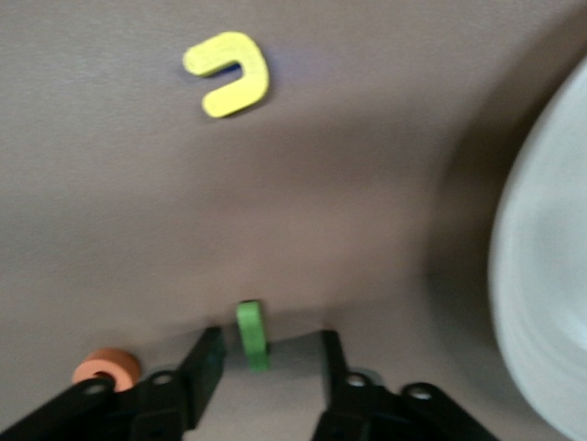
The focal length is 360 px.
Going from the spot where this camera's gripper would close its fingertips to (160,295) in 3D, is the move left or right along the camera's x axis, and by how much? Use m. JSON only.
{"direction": "left", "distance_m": 0.045}

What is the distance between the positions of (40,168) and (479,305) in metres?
0.18

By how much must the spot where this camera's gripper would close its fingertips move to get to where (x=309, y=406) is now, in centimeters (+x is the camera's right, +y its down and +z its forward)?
(1.7, 2.6, 0.0)

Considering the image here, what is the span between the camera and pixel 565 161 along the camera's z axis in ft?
0.40

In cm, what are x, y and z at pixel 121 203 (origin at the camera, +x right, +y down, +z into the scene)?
(-6.7, -0.7, 13.5)

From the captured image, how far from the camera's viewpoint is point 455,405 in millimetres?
102

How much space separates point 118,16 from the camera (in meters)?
0.12

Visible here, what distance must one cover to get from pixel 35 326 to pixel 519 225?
0.20m

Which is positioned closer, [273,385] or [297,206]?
[297,206]

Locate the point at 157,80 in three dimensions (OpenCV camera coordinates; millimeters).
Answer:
(-48, -49, 122)

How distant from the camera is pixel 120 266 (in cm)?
14.3

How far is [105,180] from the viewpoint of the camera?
132mm

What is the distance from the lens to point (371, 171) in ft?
0.43

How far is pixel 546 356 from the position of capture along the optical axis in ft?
0.47

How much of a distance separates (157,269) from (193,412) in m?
0.06

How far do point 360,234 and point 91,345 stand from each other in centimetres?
12.6

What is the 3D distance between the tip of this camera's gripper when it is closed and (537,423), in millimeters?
130

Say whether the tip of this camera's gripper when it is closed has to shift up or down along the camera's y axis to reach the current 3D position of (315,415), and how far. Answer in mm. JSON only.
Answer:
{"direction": "down", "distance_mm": 31}

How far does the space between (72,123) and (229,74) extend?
0.195ft

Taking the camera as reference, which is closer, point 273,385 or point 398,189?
point 398,189

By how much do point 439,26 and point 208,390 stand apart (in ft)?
0.52

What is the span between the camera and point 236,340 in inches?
6.04

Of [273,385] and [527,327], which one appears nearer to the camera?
[527,327]

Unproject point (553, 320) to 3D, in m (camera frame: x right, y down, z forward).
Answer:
(0.104, 0.039, 0.141)

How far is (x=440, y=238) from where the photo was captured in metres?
0.14
